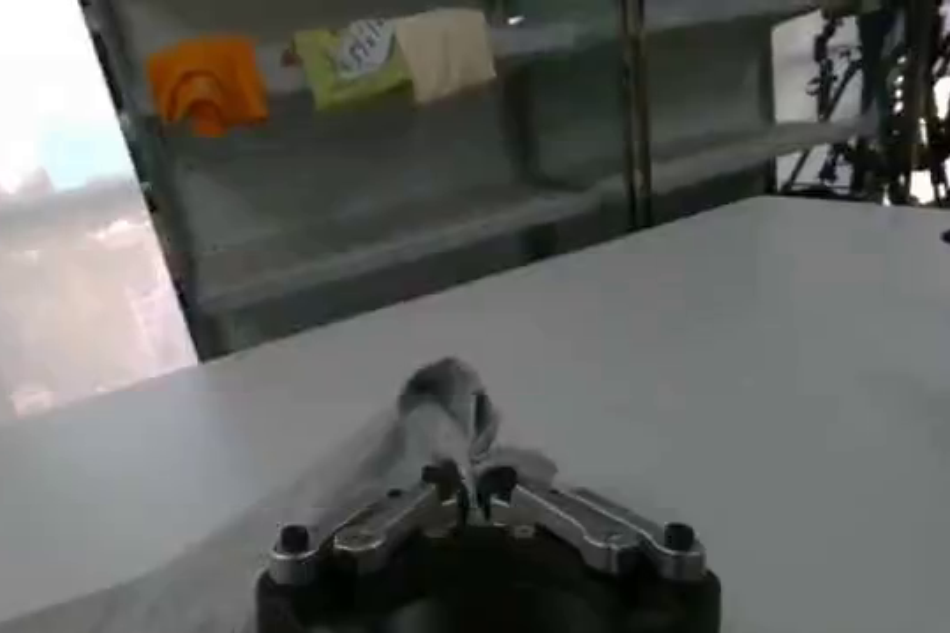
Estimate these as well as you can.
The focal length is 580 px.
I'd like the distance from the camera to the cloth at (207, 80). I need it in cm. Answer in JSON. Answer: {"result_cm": 97.6}
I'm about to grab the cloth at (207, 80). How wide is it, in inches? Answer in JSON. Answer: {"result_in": 7.1}
